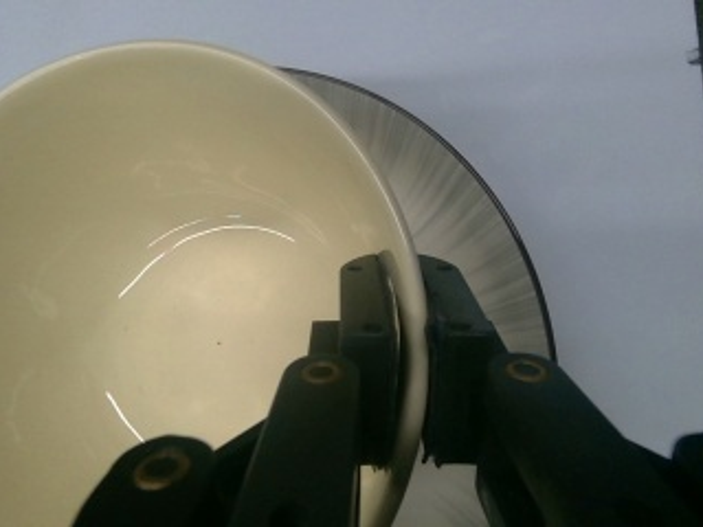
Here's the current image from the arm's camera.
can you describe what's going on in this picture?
a gripper has its two dark fingers on either side of the rim of a shiny cream bowl. behind the bowl is a round, plate-like item with grey streaks and a dark edge, all on a plain pale surface.
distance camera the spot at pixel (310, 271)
0.134 m.
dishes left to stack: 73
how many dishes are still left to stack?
73 dishes
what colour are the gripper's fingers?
they're black or very dark.
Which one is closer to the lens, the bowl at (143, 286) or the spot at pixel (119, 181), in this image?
The spot at pixel (119, 181).
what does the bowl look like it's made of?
it looks like glazed ceramic.
